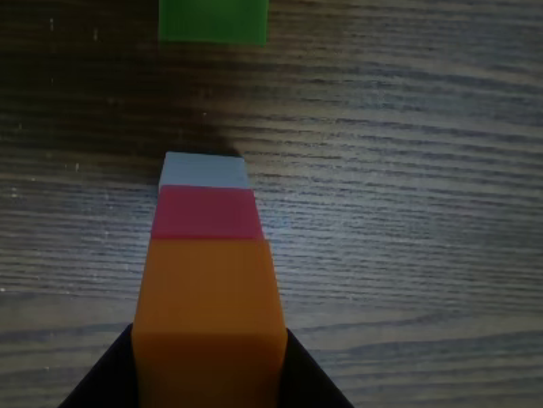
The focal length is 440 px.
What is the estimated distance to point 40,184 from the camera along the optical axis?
13.8 centimetres

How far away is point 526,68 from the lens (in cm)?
14.7

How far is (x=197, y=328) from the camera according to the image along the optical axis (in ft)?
0.25

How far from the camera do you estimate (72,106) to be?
12.9 cm

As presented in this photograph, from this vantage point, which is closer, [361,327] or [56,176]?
[56,176]

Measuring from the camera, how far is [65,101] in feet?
0.42

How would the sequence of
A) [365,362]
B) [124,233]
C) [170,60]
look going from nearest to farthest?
[170,60] → [124,233] → [365,362]

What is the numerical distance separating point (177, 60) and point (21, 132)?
56mm

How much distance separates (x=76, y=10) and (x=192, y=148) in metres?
0.05

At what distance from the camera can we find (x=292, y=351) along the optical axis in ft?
0.28

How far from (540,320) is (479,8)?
0.13 metres

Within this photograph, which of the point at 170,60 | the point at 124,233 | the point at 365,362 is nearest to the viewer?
the point at 170,60

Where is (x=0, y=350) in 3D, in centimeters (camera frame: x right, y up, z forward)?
(-11.0, -6.0, 16.5)

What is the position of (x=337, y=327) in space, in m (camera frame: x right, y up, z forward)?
(0.025, -0.048, 0.182)

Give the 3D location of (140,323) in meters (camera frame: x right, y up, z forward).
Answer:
(-0.023, -0.021, 0.075)

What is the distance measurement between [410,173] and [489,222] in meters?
0.04

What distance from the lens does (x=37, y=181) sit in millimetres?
138

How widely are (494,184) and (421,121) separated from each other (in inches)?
1.45

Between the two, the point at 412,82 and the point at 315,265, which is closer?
the point at 412,82

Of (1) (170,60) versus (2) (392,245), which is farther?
(2) (392,245)

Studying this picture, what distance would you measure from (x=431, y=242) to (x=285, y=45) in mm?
89

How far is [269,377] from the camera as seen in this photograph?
80 mm

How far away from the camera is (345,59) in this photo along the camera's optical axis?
136 mm
